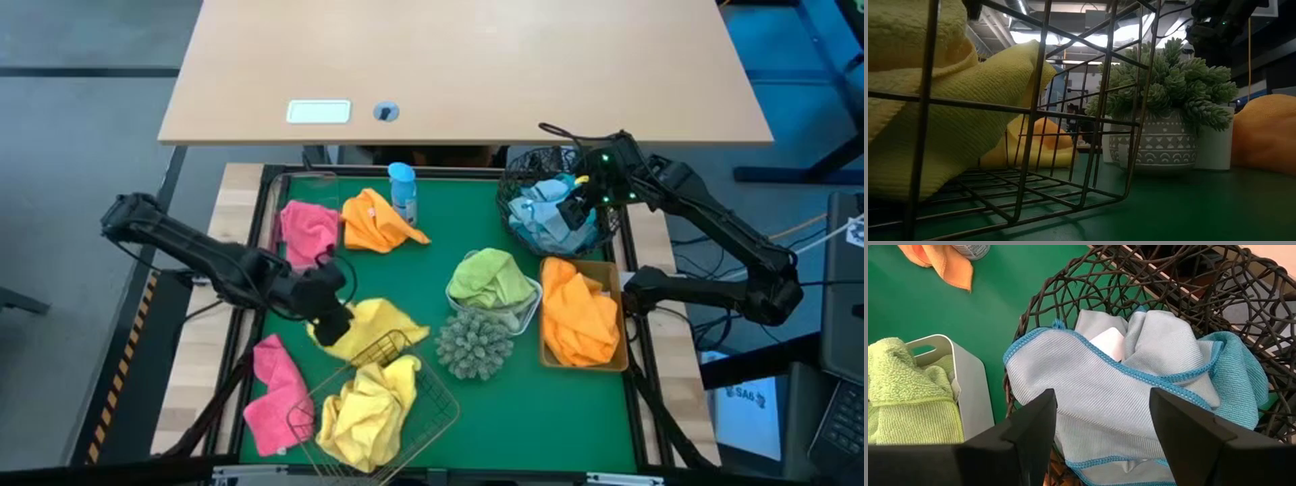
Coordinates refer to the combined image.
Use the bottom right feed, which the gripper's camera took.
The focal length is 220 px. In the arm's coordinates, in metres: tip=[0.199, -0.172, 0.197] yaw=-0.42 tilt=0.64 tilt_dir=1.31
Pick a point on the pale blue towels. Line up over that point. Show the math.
Pale blue towels: at (1122, 389)
Where the gripper would land: (1104, 409)
Offset right in the picture ≈ 0.014 m
Offset up in the picture ≈ 0.016 m
Picture right, in the arm's axes = (cos(yaw), sin(yaw)) = (cos(-0.42), sin(-0.42)) = (0.913, -0.408)
Picture up, in the arm's axes = (-sin(yaw), cos(yaw)) = (0.408, 0.913)
Move = offset right × picture right + offset up × picture up = 0.014 × (0.913, -0.408) + 0.016 × (0.408, 0.913) = (0.019, 0.009) m
Target = tip + move = (0.199, -0.172) + (0.019, 0.009) = (0.218, -0.163) m
Distance to move = √(0.019² + 0.009²) = 0.021 m
Lined up to begin with (within 0.02 m)? 0.021 ≥ 0.02, so no
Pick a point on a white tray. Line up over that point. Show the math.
White tray: at (968, 375)
Where the gripper would land: (1104, 409)
Offset right in the picture ≈ -0.170 m
Offset up in the picture ≈ 0.050 m
Picture right, in the arm's axes = (cos(yaw), sin(yaw)) = (cos(-0.42), sin(-0.42)) = (0.913, -0.408)
Picture up, in the arm's axes = (-sin(yaw), cos(yaw)) = (0.408, 0.913)
Move = offset right × picture right + offset up × picture up = -0.170 × (0.913, -0.408) + 0.050 × (0.408, 0.913) = (-0.135, 0.115) m
Target = tip + move = (0.199, -0.172) + (-0.135, 0.115) = (0.064, -0.057) m
Distance to move = √((-0.135)² + 0.115²) = 0.177 m
Lined up to begin with (within 0.02 m)? 0.177 ≥ 0.02, so no
